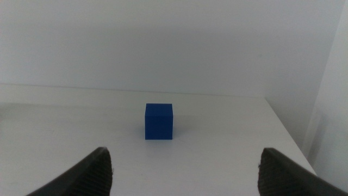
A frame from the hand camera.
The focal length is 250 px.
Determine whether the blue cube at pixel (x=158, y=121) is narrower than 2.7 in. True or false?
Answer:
true
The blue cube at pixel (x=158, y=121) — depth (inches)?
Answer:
The blue cube at pixel (x=158, y=121) sits about 17.1 in away.
